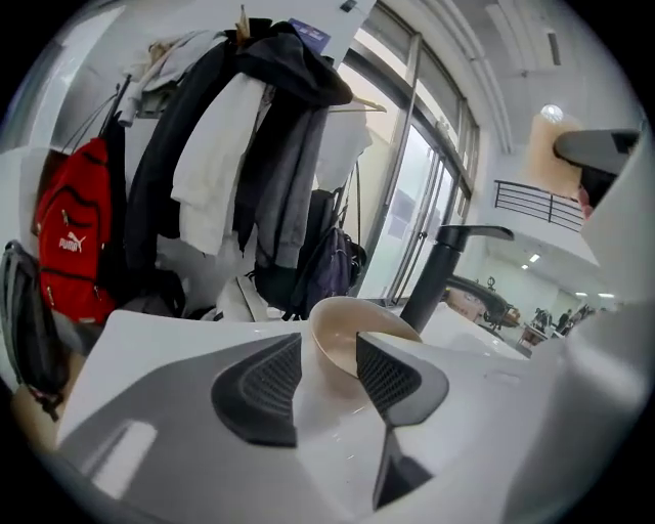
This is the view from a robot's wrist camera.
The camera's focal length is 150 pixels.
Prompt: Give the 3D distance separating the surface at (x=364, y=158) and the surface at (x=415, y=134).
Response: 37.3 inches

Prompt: Could you check which is nearer to the camera, the surface at (x=415, y=134) or the surface at (x=336, y=266)?
Response: the surface at (x=336, y=266)

Prompt: Could you estimate how far the surface at (x=296, y=212) is from the camera?
Response: 16.1 inches

Prompt: How far does the surface at (x=253, y=126) lie from the point of view of this shot?
Response: 11.1 inches

Prompt: Need depth of the surface at (x=404, y=225) from the camera.
Response: 70.9 inches

Prompt: Quick one: the surface at (x=208, y=271) nearer the lens than the surface at (x=364, y=158)? Reply YES or NO.
Response: YES

Prompt: Between the surface at (x=336, y=266) and the surface at (x=253, y=126), what's the distance?
Response: 20.4 inches

